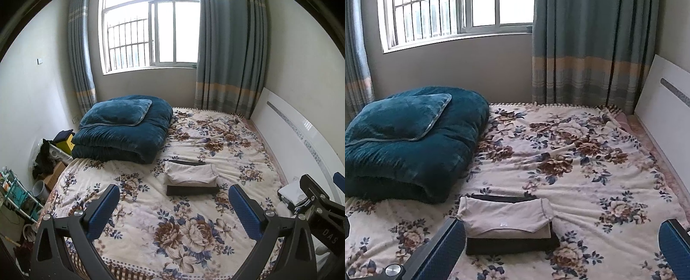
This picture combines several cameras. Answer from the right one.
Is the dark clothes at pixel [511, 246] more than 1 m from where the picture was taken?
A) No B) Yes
A) No
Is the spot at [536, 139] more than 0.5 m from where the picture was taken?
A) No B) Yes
B) Yes
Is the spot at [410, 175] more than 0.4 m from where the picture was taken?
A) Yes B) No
A) Yes
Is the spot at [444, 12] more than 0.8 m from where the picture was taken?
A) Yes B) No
A) Yes
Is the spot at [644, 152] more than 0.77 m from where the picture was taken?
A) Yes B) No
A) Yes
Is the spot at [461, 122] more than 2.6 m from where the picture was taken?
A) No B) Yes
A) No
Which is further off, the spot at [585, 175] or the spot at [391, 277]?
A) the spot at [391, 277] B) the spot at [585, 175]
B) the spot at [585, 175]
